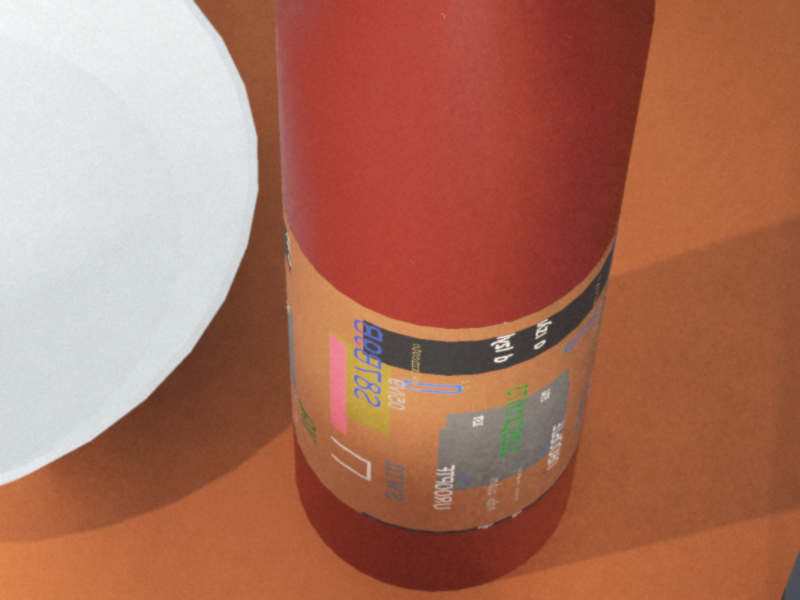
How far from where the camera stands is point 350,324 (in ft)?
1.910

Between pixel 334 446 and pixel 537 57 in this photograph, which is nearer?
pixel 537 57

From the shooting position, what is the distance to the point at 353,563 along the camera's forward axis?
701mm

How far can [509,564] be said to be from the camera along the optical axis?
697mm

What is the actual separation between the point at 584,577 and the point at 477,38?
259 mm

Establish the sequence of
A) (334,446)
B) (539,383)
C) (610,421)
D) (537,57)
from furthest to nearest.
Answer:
(610,421) > (334,446) > (539,383) > (537,57)

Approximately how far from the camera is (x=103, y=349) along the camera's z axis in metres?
0.738

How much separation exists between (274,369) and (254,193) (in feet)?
0.194

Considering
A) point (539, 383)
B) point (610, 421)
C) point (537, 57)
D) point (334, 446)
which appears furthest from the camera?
point (610, 421)

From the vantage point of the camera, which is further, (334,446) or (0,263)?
(0,263)

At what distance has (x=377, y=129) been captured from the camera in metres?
0.505

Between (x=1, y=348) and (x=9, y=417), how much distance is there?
2.6 cm

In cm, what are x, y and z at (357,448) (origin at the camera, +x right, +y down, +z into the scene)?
(-1.2, 4.1, 63.6)

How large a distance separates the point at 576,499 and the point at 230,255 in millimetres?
133

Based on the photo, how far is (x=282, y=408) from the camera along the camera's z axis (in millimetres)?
732

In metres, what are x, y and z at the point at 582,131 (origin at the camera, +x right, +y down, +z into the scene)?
(0.041, -0.038, 0.512)

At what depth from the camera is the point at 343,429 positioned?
2.075 ft

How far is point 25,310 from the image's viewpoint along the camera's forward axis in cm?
74.5

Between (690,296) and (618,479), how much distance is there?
7.4cm

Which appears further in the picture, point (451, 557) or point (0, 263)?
point (0, 263)

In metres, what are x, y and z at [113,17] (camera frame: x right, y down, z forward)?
(-0.098, -0.097, 0.784)

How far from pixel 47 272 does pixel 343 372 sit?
18.1 centimetres

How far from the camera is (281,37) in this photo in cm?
51.8
